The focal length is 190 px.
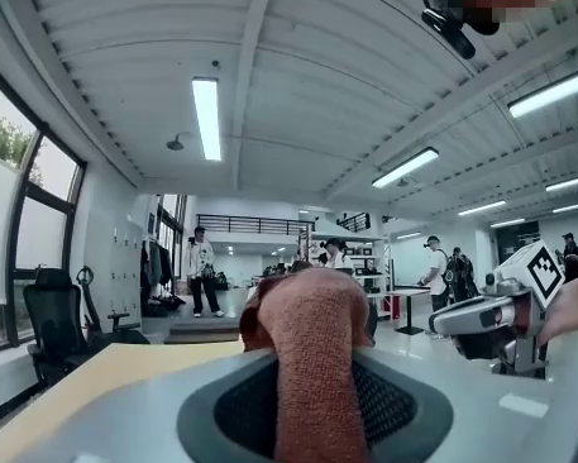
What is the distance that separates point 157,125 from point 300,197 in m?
2.82

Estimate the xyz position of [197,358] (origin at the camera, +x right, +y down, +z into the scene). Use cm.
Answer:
(-40.8, 53.6, 68.5)

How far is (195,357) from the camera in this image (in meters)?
0.69

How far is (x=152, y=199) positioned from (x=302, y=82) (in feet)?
12.61

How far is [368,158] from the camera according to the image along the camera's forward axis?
2721mm

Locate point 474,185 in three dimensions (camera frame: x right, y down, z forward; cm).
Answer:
(382.5, -109.3, 291.4)

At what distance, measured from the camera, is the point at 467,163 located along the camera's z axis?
7.969 ft

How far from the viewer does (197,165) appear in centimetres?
300.4

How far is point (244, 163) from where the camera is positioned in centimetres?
306.1

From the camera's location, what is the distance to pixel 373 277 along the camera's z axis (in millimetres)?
3671

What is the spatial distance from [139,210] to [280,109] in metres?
3.17

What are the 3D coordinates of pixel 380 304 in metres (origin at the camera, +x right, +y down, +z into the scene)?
(2.078, 1.653, 3.854)

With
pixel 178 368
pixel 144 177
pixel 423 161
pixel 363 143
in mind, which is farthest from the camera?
pixel 144 177

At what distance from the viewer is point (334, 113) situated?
77.83 inches

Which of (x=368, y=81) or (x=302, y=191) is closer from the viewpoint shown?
(x=368, y=81)

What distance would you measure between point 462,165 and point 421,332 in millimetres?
3019

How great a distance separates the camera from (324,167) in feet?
10.42

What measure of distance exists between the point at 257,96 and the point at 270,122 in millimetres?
398

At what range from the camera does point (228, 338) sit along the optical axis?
8.830 feet

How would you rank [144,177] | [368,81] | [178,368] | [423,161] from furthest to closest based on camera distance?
[144,177]
[423,161]
[368,81]
[178,368]

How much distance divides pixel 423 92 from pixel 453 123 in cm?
70.6

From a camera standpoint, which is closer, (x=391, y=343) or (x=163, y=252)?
(x=391, y=343)

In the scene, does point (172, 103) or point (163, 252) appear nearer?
point (172, 103)
